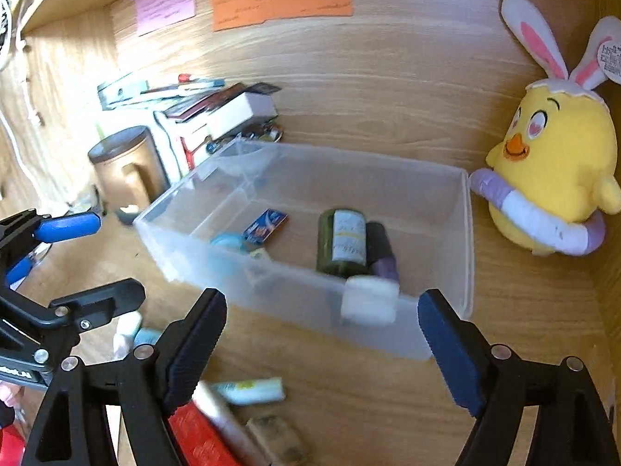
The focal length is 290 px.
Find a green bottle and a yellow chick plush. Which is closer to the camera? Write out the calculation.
Green bottle: at (342, 226), depth ≈ 22.4 cm
Yellow chick plush: at (550, 180), depth ≈ 18.1 cm
Depths: 18.1 < 22.4
Closer: yellow chick plush
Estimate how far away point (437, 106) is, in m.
0.321
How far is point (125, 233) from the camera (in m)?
0.320
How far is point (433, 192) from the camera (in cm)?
26.5
